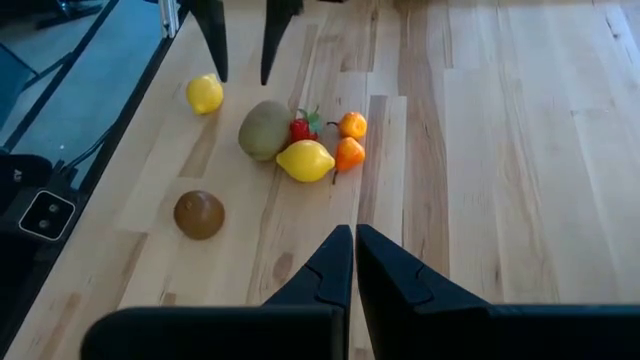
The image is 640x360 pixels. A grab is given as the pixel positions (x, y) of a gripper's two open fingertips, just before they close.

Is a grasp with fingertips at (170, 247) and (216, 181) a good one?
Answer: Yes

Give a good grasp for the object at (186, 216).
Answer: [[178, 242], [225, 192]]

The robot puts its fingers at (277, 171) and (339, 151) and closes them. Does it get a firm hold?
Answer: No

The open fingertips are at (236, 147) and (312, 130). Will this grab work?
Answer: No

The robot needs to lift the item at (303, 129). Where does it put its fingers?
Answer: [[280, 181], [322, 120]]

